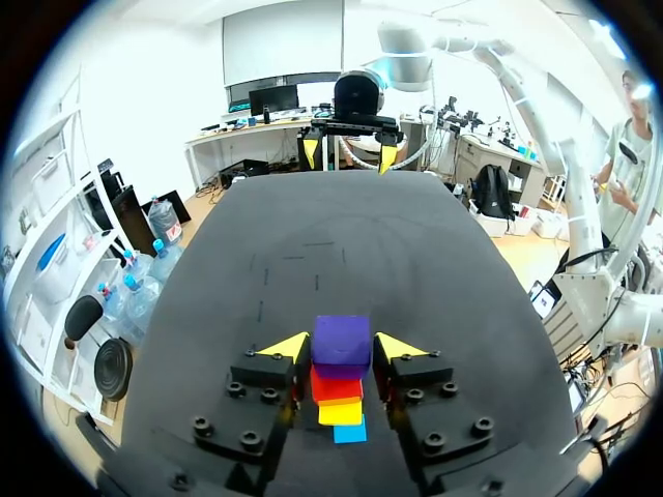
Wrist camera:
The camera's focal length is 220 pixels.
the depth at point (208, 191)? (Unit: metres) 2.35
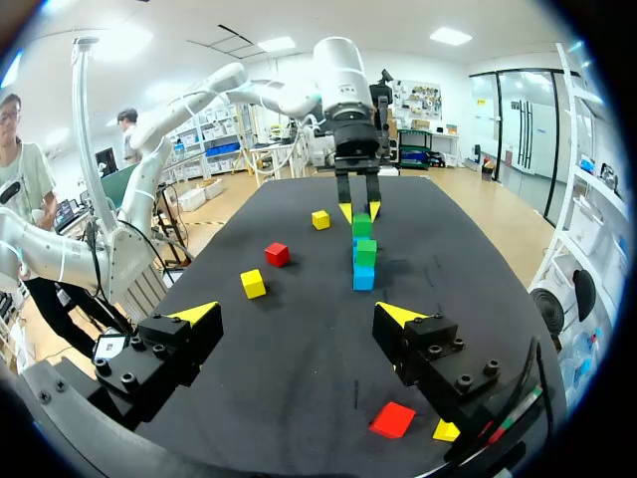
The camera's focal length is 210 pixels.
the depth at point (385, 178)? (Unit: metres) 0.75
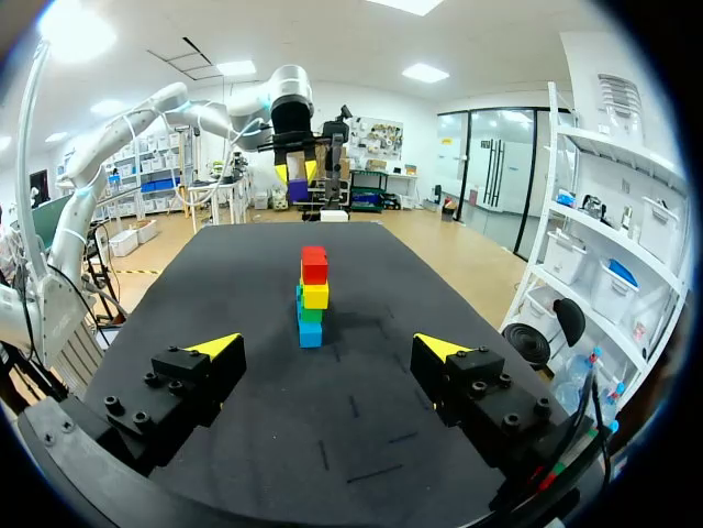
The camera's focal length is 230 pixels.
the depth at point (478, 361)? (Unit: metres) 0.06
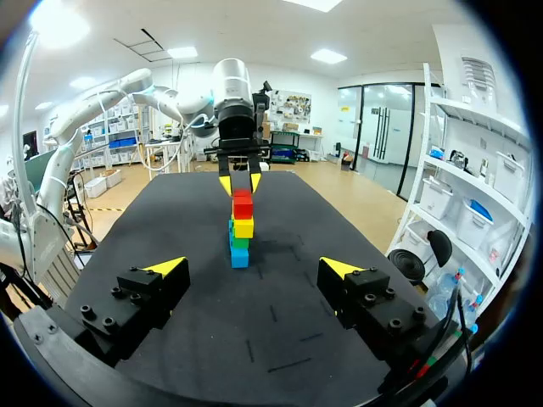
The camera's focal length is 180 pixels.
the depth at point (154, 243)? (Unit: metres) 0.34
